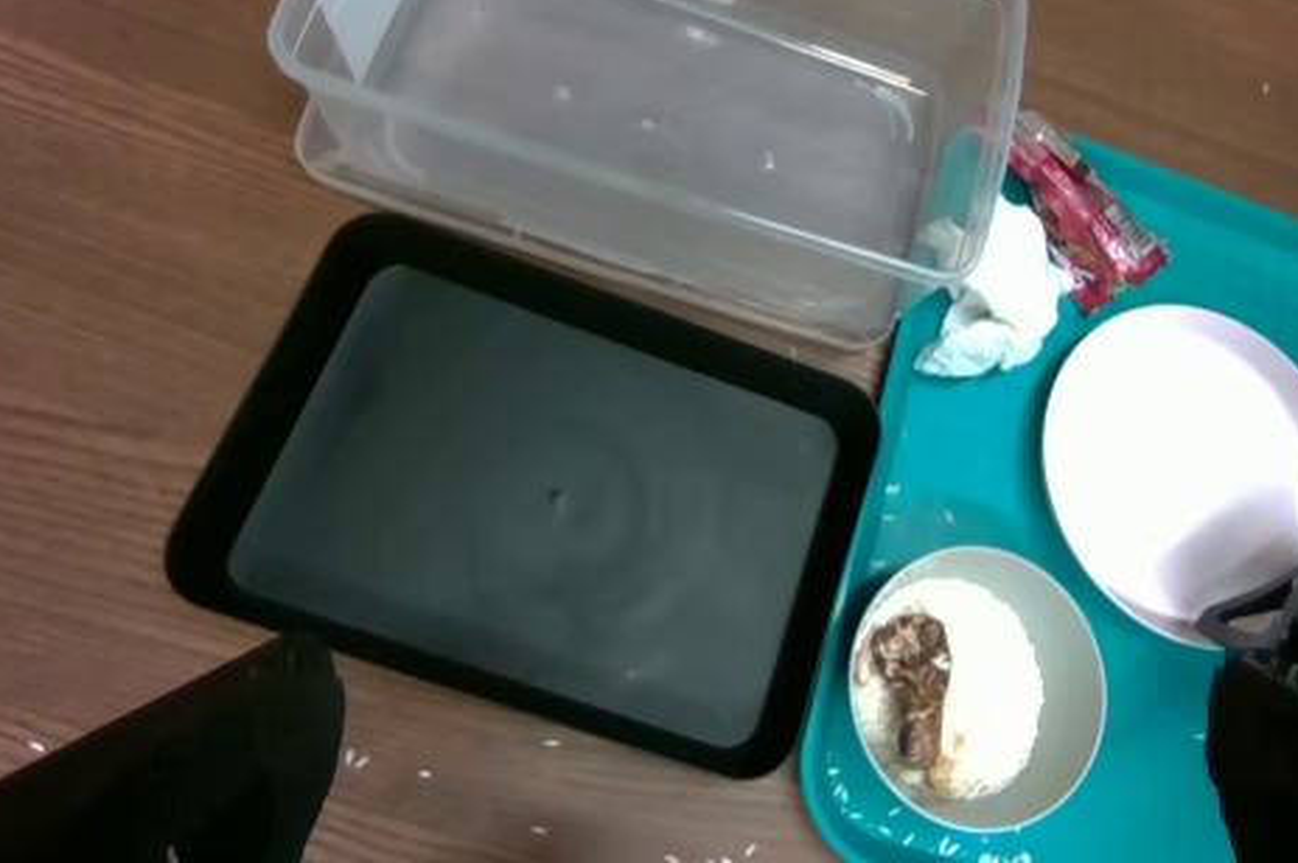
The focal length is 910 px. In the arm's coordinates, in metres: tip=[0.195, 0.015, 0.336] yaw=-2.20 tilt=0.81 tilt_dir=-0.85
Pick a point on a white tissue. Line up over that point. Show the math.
White tissue: pixel (1010, 292)
Where the gripper would land: (603, 669)
Gap right in the picture ≈ 0.195 m
Gap up in the picture ≈ 0.190 m
Picture right, in the arm's axes = (cos(yaw), sin(yaw)) = (cos(-2.20), sin(-2.20)) = (-0.589, -0.808)
Picture up, in the arm's axes = (-sin(yaw), cos(yaw)) = (0.808, -0.589)
Move = gap right × picture right + gap up × picture up = 0.195 × (-0.589, -0.808) + 0.190 × (0.808, -0.589) = (0.039, -0.269) m
New position = tip + move = (0.195, 0.015) + (0.039, -0.269) = (0.234, -0.254) m
Length of the move = √(0.039² + (-0.269)²) = 0.272 m
Lined up already (within 0.02 m)? 0.272 ≥ 0.02, so no
